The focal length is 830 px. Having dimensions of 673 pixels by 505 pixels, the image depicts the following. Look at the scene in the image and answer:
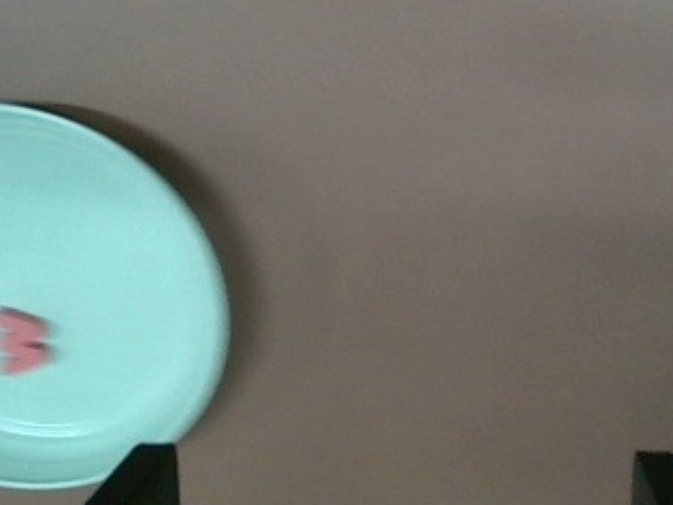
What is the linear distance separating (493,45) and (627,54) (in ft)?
0.211

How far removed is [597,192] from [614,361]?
0.312ft

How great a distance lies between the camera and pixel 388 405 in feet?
1.478

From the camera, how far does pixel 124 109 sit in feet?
1.330

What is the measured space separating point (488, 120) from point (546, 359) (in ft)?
0.436

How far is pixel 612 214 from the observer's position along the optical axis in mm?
400

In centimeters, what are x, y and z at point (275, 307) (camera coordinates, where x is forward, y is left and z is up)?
(43.5, 2.9, -2.8)

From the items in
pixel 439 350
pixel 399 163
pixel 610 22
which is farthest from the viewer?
pixel 439 350

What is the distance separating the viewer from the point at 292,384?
0.451 meters

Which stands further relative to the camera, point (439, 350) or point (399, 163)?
point (439, 350)

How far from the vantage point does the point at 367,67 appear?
0.386 m

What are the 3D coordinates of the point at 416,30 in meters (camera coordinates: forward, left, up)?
(0.377, -0.037, 0.103)

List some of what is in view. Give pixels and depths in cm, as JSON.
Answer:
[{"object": "round pale mint-green plate", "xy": [175, 282], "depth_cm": 42.9}]

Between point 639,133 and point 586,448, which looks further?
point 586,448

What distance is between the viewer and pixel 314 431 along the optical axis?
0.460 m

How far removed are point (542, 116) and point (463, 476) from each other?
206 millimetres

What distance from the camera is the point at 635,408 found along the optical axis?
438 millimetres

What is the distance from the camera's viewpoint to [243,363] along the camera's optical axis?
44.9 centimetres
